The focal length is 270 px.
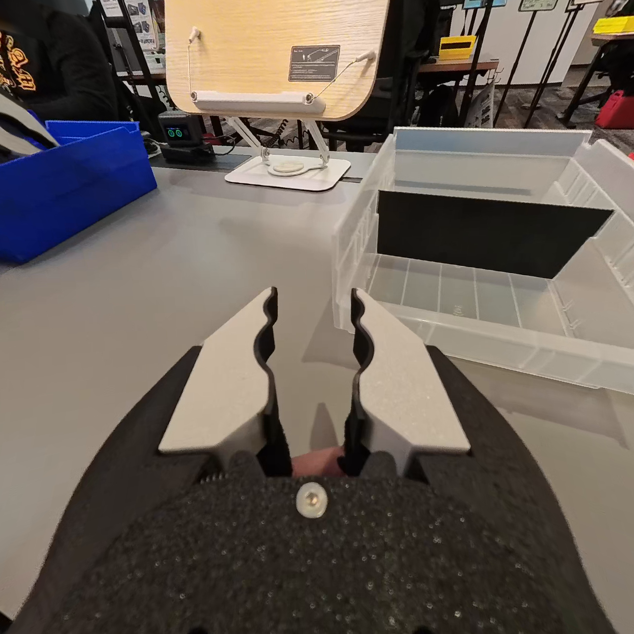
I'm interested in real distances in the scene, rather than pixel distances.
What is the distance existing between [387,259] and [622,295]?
7.58 inches

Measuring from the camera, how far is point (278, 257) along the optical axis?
0.334 meters

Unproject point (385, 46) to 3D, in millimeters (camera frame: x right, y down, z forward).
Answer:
(336, -1324, 1303)

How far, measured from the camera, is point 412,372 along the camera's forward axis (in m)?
0.082

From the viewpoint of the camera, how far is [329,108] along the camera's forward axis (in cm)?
36.8

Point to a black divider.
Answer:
(480,236)

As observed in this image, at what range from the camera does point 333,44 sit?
347 mm

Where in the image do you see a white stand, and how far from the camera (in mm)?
(274, 58), 374 mm

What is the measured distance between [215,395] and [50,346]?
282mm

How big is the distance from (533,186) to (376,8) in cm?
29.0

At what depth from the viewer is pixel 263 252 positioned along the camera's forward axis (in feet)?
1.131

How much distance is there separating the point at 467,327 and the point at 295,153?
0.621 metres

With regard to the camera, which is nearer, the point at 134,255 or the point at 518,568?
the point at 518,568

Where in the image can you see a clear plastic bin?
[463, 346]

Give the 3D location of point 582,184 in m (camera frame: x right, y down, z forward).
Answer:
(0.271, -0.136, 0.271)

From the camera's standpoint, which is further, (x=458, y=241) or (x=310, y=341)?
(x=458, y=241)

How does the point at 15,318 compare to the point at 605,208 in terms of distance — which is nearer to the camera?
the point at 605,208

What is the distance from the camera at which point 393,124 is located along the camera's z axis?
1484mm

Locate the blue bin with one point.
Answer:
(75, 192)

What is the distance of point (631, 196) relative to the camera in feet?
0.692

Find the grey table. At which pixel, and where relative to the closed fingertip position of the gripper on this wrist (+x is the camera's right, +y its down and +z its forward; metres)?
[171, 291], offset (-0.161, -0.013, 0.145)

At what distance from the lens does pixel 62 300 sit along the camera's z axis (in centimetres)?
29.5
